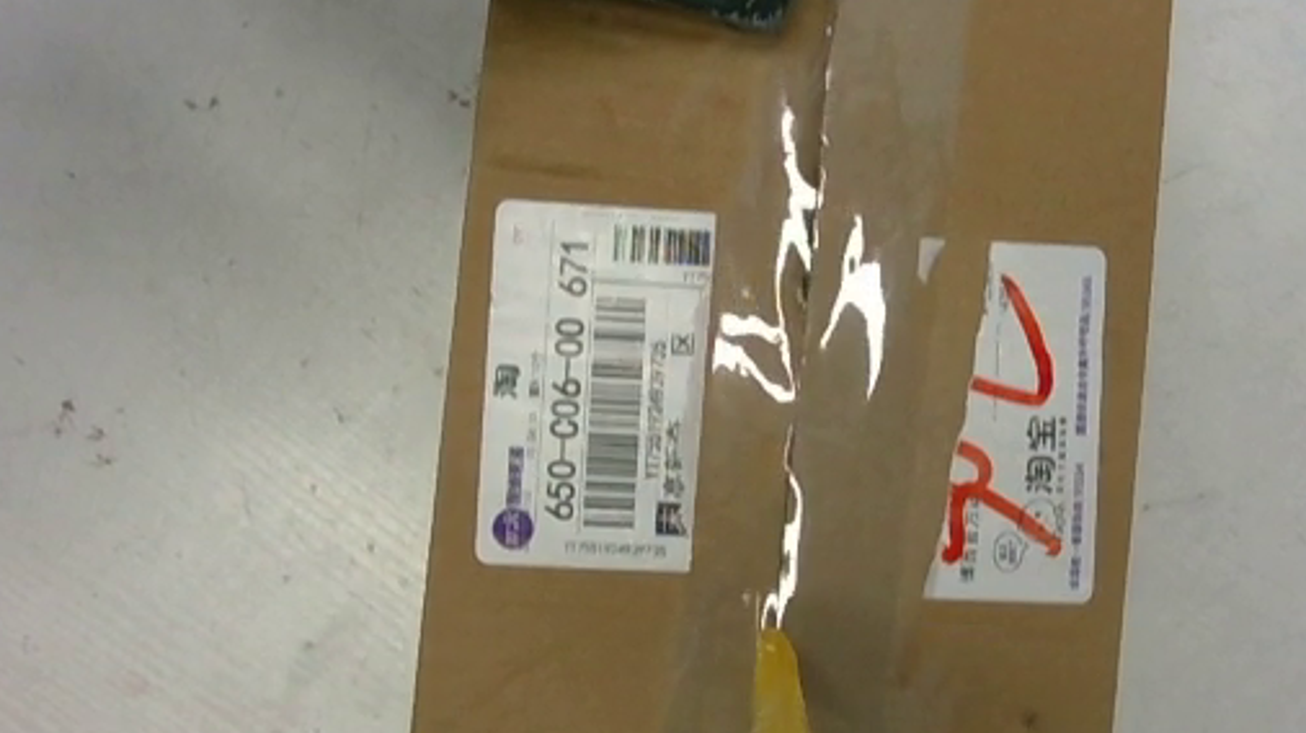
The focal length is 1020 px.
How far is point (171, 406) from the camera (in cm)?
28.9
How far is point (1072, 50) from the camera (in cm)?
19.8
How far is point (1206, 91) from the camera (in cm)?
29.2
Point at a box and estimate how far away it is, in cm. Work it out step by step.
Position in the image: (979, 29)
Edge pixels: (457, 322), (1140, 388)
Size in pixels = √((1140 - 457)² + (388 - 322)²) = 686 px
True size ≈ 13.3 cm
Depth = focal length × true size / size in pixels = 1020 × 13.3 / 686 = 19.8 cm
